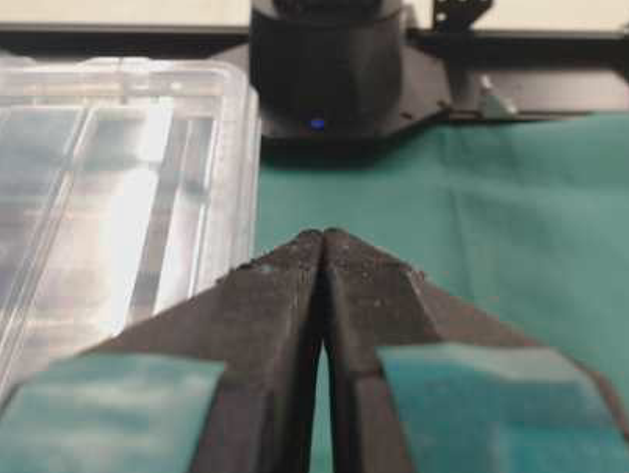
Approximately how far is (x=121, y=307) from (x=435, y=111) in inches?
16.34

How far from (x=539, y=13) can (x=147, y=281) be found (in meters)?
2.47

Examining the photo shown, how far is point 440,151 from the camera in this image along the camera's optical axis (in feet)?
2.46

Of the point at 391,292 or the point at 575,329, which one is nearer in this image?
the point at 391,292

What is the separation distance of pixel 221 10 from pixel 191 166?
241.9 centimetres

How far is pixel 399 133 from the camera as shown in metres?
0.74

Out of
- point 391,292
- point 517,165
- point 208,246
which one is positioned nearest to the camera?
point 391,292

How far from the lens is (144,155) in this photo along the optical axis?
0.49m

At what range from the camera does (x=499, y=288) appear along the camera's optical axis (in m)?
0.62

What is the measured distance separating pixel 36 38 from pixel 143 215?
1.617ft

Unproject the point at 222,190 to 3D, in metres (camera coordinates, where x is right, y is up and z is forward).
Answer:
(-0.037, 0.019, 0.407)

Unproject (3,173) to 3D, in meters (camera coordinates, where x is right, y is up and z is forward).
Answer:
(-0.150, 0.031, 0.479)

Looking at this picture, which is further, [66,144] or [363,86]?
[363,86]

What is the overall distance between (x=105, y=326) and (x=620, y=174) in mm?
453

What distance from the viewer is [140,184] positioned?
0.47 metres

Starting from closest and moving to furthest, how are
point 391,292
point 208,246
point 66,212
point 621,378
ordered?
point 391,292 < point 208,246 < point 66,212 < point 621,378

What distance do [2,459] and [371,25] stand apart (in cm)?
66.9

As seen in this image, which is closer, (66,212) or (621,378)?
(66,212)

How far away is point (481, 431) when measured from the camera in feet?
0.25

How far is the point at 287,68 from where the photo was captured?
739 mm

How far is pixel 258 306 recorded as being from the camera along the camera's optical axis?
0.11m

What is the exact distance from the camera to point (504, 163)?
738mm

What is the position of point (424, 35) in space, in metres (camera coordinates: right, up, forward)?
(0.097, 0.176, 0.869)
